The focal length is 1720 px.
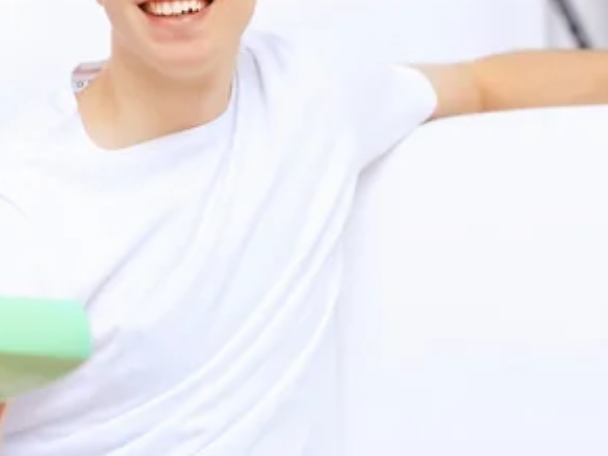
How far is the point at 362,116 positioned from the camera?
5.85 ft

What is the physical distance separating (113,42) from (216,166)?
159mm

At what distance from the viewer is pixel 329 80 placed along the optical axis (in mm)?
1791

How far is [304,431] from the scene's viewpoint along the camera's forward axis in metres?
1.73

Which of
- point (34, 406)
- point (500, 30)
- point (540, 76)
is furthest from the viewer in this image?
point (500, 30)

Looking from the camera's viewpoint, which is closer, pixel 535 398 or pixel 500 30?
pixel 535 398

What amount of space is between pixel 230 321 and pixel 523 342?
31 centimetres

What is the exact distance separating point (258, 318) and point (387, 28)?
164 centimetres

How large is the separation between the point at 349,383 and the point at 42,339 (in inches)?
27.7

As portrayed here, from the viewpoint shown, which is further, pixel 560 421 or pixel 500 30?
pixel 500 30

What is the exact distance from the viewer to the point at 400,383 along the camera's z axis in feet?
5.88

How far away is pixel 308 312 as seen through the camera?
1.74m

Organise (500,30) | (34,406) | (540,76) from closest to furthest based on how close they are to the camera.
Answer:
(34,406) < (540,76) < (500,30)

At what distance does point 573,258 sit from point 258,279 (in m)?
0.33

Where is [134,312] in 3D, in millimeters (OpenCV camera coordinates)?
(-160, 80, 1628)

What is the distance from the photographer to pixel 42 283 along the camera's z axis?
1596 millimetres

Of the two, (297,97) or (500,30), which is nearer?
(297,97)

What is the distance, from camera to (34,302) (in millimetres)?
1154

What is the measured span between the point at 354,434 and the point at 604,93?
0.49m

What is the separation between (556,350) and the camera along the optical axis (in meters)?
1.77

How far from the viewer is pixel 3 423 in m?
1.61

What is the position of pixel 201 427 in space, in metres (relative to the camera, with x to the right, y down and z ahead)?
(-0.10, 0.19, 1.65)

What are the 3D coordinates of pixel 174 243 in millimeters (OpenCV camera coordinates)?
(-125, 15, 1657)
